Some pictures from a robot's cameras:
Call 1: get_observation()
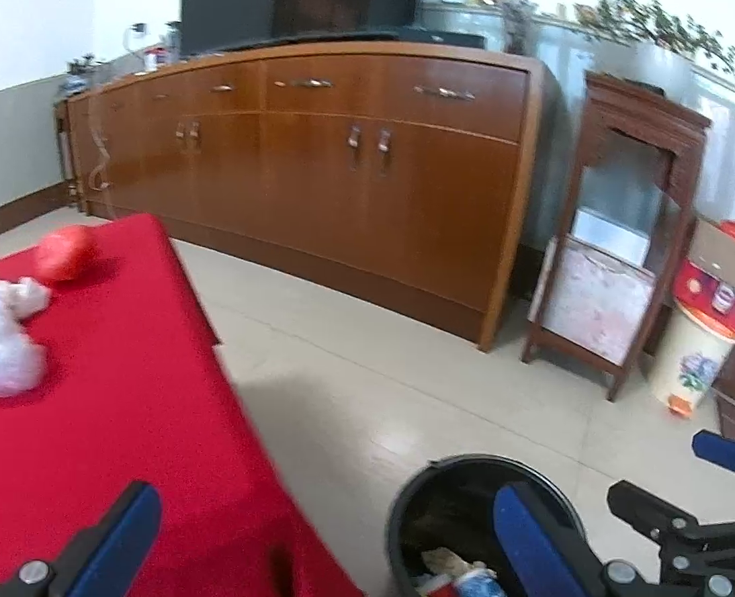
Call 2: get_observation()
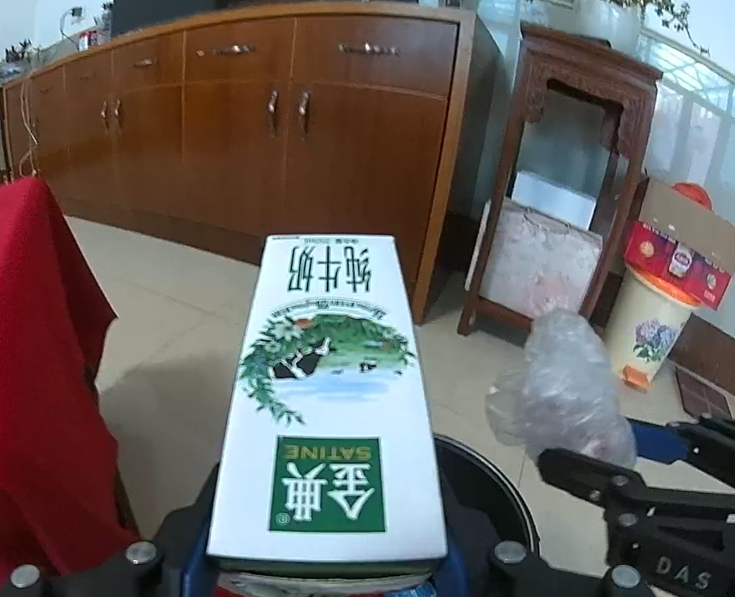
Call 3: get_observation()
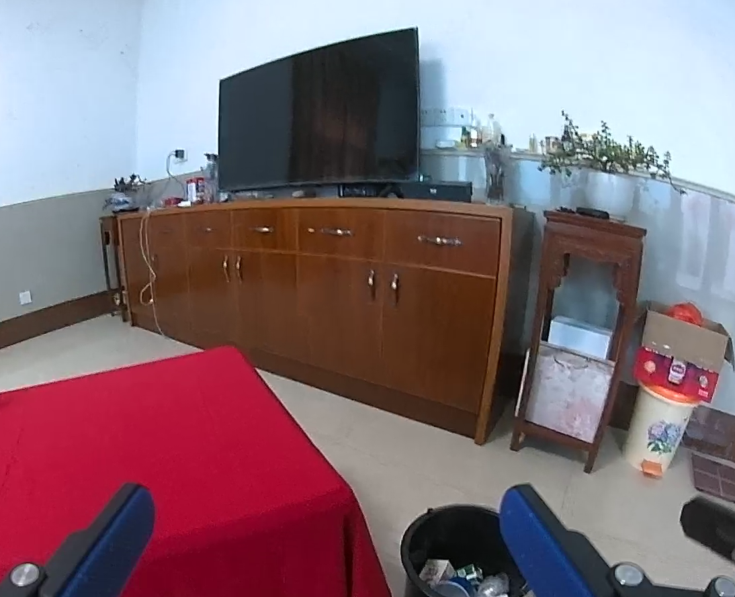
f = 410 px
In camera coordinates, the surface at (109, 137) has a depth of 255.8 centimetres.
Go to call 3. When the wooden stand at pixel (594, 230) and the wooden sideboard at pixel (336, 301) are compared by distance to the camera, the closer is the wooden stand.
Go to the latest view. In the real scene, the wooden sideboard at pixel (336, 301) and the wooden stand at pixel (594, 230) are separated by 91.9 centimetres, point to point.
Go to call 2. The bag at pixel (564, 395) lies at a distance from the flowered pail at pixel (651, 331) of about 100.2 centimetres.
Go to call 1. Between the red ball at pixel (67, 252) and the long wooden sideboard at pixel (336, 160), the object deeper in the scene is the long wooden sideboard.
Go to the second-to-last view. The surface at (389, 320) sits 12.9 centimetres from the camera.
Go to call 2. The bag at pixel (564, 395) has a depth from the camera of 16.0 centimetres.
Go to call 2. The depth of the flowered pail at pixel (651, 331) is 90.2 centimetres.
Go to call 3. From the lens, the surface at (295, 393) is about 160.5 centimetres away.
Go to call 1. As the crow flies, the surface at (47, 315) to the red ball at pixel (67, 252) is 6.7 centimetres.
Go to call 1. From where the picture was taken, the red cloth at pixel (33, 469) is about 15.6 centimetres away.
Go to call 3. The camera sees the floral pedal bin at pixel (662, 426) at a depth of 105.4 centimetres.
